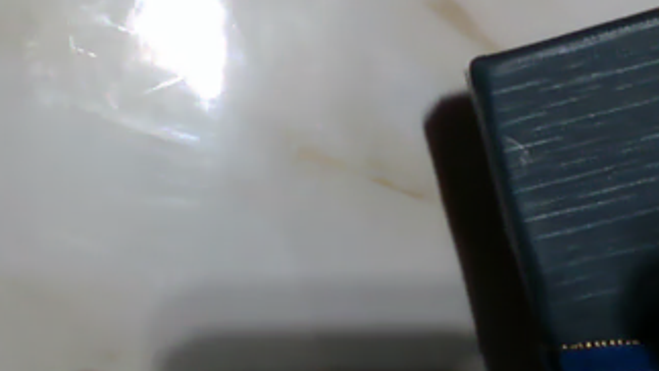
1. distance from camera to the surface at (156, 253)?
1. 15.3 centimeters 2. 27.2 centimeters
2
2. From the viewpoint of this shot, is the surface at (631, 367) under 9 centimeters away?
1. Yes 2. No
2
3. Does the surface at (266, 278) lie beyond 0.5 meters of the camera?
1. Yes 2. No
2
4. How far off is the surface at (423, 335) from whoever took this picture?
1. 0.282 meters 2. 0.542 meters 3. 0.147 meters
1
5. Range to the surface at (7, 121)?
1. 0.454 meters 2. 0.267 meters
2
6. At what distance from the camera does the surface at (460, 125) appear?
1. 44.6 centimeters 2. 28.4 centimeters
2
